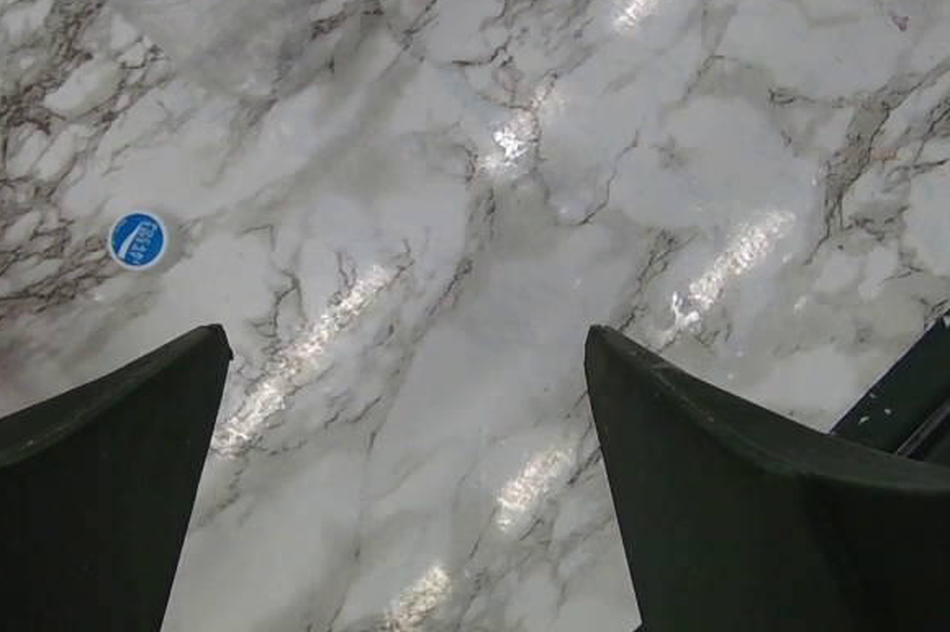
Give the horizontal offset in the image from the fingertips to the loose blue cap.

To line the gripper up with the loose blue cap, it needs to move 12.7 cm to the left.

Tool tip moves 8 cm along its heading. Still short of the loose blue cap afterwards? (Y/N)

Y

